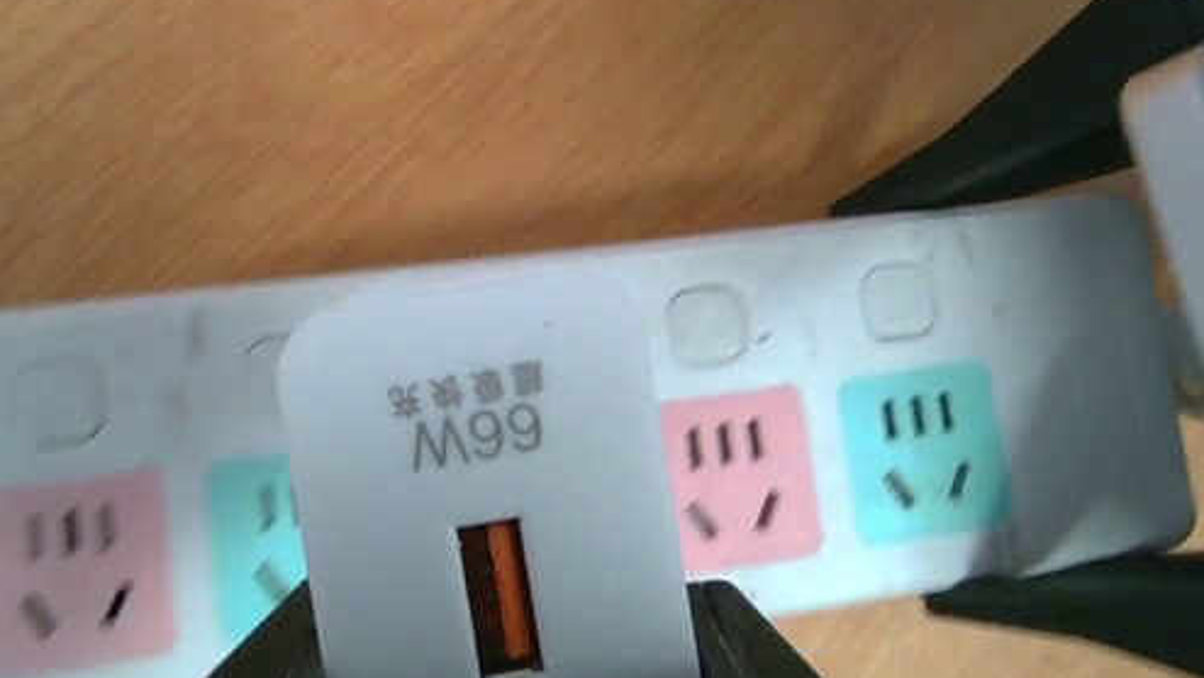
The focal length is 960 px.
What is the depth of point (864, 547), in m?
0.19
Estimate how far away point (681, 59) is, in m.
0.23
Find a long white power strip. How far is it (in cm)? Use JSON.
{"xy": [23, 515], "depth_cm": 17.2}
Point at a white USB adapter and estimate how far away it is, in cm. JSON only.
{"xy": [471, 418], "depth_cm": 7.3}
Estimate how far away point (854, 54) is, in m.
0.23
